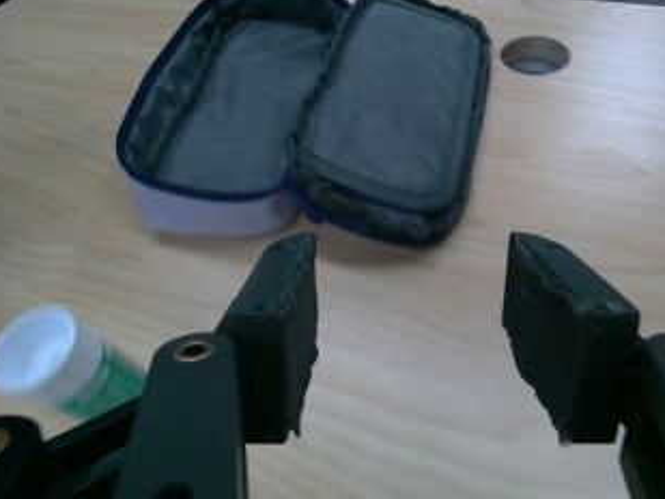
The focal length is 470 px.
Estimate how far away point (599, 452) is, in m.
0.186
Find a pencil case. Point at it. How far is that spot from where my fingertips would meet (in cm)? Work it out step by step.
Where the fingertips would meet: at (410, 267), depth ≈ 11.2 cm
Pencil case: at (308, 102), depth ≈ 26.8 cm
Ahead = object depth - fingertip depth = 26.8 - 11.2 = 15.6 cm
Right of the fingertips ≈ -4.6 cm
Down from the fingertips ≈ -8.6 cm
Total distance = sqrt(ahead^2 + right^2 + down^2) = sqrt(15.6^2 + (-4.6)^2 + (-8.6)^2) = 18.4 cm
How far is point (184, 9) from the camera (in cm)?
44.8
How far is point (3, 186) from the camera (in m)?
0.326
